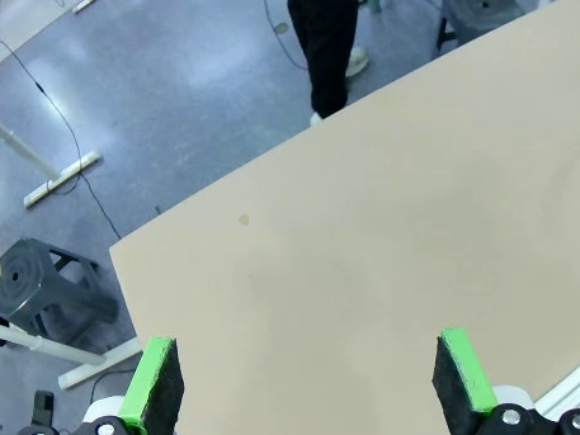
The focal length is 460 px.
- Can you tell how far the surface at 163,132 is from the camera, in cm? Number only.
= 213
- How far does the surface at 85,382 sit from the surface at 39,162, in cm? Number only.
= 104
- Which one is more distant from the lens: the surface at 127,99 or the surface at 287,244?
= surface at 127,99
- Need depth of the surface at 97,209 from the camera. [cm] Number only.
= 203
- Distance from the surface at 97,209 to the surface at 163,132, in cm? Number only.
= 48
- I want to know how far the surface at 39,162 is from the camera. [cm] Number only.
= 198
